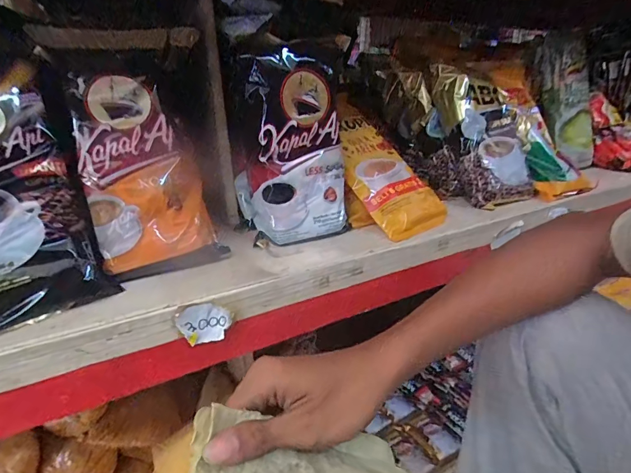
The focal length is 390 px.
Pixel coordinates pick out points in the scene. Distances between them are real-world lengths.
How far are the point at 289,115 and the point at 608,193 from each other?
0.535 metres

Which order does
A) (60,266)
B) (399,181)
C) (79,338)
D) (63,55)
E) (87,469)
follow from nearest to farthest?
(79,338) < (60,266) < (63,55) < (399,181) < (87,469)

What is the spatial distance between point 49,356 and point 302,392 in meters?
0.178

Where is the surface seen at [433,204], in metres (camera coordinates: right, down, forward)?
(0.152, -0.042, 0.502)

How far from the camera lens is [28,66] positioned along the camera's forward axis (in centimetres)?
33.1

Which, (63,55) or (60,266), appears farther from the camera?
(63,55)

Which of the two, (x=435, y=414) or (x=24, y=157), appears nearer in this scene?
(x=24, y=157)

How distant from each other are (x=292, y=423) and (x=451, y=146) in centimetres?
46.9

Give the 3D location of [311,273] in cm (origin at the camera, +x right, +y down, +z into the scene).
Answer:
(-0.4, 3.4, 36.1)

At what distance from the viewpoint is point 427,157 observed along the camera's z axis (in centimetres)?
61.9

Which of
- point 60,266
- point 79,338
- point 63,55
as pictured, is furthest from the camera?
point 63,55

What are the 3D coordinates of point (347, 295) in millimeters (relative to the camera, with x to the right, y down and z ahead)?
(32, 59, 392)

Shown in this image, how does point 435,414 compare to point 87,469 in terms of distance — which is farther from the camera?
point 435,414

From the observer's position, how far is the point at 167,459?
1.697ft

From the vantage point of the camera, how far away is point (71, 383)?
281 mm

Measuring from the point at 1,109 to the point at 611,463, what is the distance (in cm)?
57.5

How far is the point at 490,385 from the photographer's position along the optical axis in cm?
37.7

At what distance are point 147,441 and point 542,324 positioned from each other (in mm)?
557

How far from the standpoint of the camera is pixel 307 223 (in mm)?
428

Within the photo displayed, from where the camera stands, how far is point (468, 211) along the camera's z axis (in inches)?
22.05

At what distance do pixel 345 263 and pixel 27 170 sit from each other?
281mm

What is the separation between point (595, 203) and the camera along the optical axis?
23.10 inches

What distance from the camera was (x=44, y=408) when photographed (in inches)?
10.88
